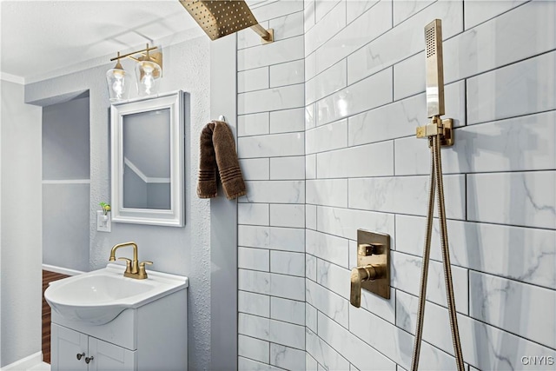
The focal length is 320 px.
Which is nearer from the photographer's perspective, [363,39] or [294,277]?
[363,39]

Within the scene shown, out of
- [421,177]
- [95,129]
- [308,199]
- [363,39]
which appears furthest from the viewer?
[95,129]

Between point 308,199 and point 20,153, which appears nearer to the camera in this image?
point 308,199

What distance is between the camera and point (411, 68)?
2.61ft

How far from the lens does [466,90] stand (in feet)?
2.15

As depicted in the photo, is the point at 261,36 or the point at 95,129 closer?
the point at 261,36

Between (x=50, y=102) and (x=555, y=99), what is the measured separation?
2.87 meters

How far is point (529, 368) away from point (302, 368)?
940mm

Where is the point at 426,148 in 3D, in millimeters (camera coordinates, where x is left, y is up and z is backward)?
(-352, 88, -747)

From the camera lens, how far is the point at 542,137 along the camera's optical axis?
0.53 m

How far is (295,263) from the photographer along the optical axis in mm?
1335

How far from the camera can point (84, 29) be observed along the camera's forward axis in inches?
67.5

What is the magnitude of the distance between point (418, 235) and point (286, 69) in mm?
902

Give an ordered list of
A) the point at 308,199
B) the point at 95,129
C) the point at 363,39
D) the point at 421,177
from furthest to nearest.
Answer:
the point at 95,129
the point at 308,199
the point at 363,39
the point at 421,177

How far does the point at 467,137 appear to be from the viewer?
0.65 metres

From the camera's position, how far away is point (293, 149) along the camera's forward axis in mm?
1346

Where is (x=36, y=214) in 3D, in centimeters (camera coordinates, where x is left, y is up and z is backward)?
(183, -22, -240)

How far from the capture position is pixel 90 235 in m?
2.08

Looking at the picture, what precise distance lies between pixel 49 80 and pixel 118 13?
1089 millimetres

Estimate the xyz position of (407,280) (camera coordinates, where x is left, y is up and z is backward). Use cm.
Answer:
(-33, -24, -81)

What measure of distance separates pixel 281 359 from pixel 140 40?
6.11ft

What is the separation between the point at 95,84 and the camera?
206 cm

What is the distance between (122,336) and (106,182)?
3.33 ft
